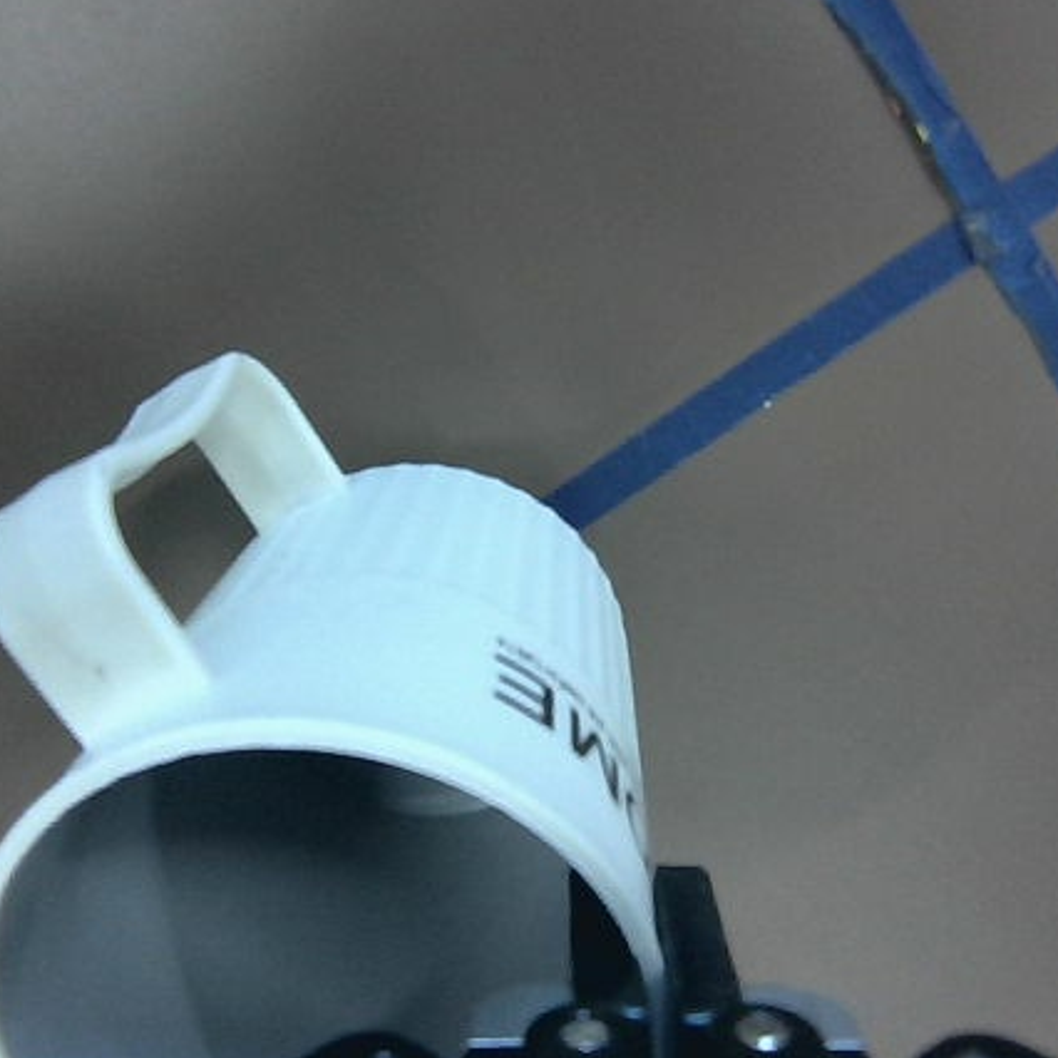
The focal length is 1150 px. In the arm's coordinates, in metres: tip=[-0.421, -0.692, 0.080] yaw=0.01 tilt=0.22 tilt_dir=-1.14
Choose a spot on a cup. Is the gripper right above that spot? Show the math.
Cup: at (343, 674)
Going straight down, the gripper lands at: (574, 704)
Offset right in the picture ≈ -0.036 m
Offset up in the picture ≈ 0.048 m
Picture right, in the arm's axes = (cos(yaw), sin(yaw)) = (cos(0.01), sin(0.01)) = (1.000, 0.010)
Picture up, in the arm's axes = (-sin(yaw), cos(yaw)) = (-0.010, 1.000)
Move = offset right × picture right + offset up × picture up = -0.036 × (1.000, 0.010) + 0.048 × (-0.010, 1.000) = (-0.036, 0.048) m
Target = tip + move = (-0.421, -0.692) + (-0.036, 0.048) = (-0.457, -0.644) m
Distance to move = √((-0.036)² + 0.048²) = 0.060 m
Lined up (within 0.02 m)? 0.060 ≥ 0.02, so no
